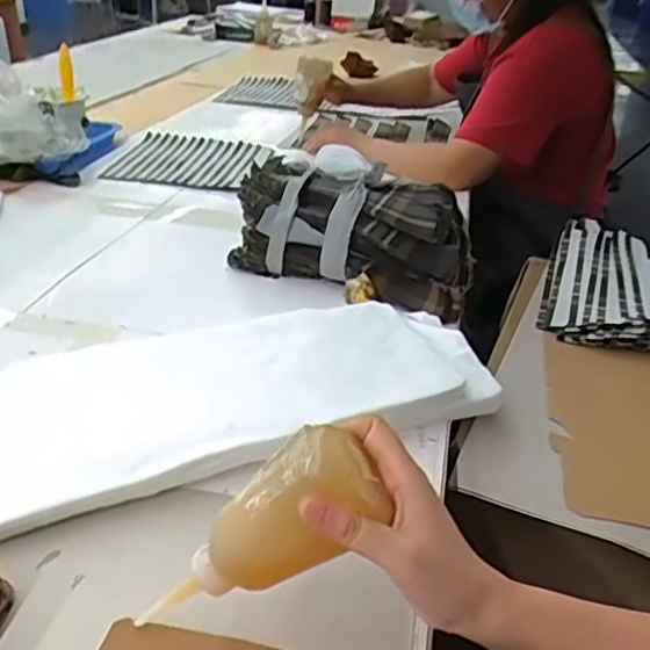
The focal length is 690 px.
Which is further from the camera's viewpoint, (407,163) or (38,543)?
(407,163)

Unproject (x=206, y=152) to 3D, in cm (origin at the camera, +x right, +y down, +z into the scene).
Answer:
(-21.1, -30.5, 122.8)

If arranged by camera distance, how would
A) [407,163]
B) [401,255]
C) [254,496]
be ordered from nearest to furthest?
[254,496] → [401,255] → [407,163]

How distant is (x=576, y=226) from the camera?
1012 mm

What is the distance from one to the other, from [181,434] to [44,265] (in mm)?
404

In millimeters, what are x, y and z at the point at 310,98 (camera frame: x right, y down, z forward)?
(-27, -423, 1293)

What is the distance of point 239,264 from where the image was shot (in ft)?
2.730

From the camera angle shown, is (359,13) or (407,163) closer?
(407,163)

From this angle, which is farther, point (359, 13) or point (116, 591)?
point (359, 13)

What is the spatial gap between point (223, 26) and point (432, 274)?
6.045 feet

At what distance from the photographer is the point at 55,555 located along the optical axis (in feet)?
1.544

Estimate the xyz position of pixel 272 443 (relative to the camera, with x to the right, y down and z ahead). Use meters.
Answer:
(-0.040, 0.089, 0.522)

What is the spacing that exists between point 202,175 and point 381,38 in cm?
168.4

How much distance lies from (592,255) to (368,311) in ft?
1.387

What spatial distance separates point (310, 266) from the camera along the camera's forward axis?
805mm

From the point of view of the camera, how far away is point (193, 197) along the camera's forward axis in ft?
3.459

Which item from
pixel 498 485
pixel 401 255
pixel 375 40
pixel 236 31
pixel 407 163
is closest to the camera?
pixel 498 485

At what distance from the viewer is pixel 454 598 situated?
1.215 ft

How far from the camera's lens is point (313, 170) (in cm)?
83.6

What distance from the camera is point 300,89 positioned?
129.6 cm

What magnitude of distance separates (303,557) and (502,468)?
0.265 m

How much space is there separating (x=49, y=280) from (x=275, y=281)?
0.268 meters

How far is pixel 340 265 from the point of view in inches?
31.00
